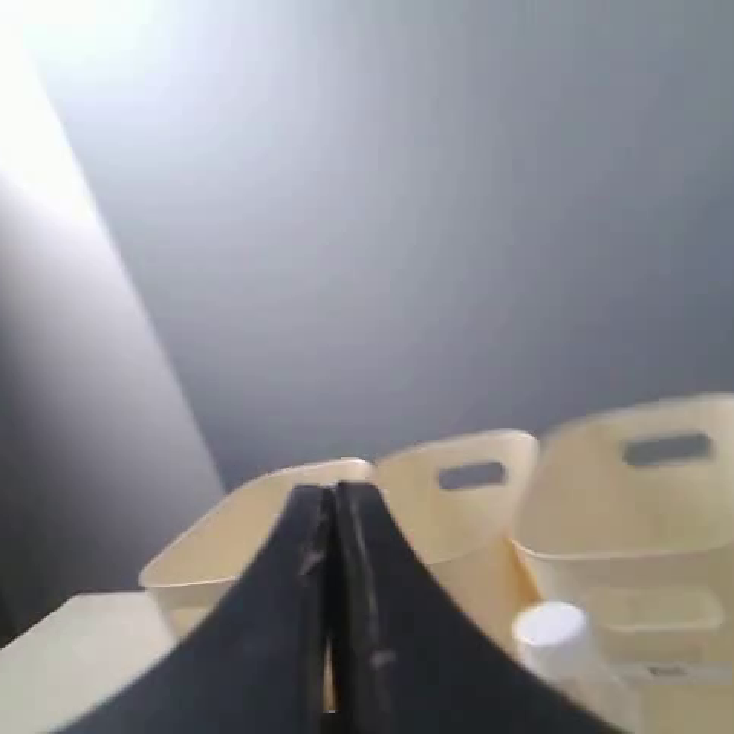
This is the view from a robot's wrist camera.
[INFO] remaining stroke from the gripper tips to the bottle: 213 millimetres
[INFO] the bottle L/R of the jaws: Right
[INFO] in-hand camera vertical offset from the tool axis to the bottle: Down 209 millimetres
